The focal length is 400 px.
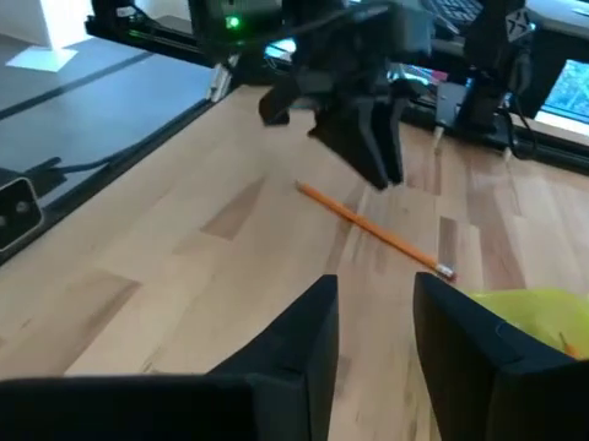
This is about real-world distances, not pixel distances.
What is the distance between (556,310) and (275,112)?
0.271m

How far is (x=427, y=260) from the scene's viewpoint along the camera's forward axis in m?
0.359

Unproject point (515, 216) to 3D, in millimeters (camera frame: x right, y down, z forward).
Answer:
(258, -5, 442)

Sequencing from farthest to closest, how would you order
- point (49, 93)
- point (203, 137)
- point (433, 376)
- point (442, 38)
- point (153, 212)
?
1. point (49, 93)
2. point (442, 38)
3. point (203, 137)
4. point (153, 212)
5. point (433, 376)

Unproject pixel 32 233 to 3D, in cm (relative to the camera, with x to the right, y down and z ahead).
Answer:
(-19.3, 1.0, 31.7)

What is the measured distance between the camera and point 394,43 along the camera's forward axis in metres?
0.296

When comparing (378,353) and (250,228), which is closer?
(378,353)

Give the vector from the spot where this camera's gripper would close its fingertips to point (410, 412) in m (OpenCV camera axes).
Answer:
(0.053, 0.104, 0.143)

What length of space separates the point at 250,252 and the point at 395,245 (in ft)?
0.441

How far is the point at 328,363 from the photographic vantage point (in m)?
0.081

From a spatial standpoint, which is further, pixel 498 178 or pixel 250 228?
pixel 498 178

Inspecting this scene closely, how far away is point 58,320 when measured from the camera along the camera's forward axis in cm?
27.3

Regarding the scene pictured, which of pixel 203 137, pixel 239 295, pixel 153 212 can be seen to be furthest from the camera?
pixel 203 137

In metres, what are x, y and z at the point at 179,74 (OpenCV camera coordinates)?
(-0.163, -0.211, 0.597)

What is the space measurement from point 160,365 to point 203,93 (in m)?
0.401

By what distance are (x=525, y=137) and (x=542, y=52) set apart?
29.7 cm

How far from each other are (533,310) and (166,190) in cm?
33.9

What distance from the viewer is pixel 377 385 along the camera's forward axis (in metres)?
0.263

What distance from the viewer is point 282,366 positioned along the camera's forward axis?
61 mm

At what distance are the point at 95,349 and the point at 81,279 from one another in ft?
0.199

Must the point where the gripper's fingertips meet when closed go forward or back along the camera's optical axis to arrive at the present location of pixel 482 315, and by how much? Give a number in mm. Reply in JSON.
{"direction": "back", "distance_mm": 33}

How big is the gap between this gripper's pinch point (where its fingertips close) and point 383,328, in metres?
0.206

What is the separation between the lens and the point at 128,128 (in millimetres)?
464

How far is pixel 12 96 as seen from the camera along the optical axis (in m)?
2.031

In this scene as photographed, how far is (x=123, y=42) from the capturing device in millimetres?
657

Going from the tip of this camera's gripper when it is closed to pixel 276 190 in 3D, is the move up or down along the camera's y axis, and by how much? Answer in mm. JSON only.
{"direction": "up", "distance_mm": 50}

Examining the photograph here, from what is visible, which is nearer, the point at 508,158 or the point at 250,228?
the point at 250,228
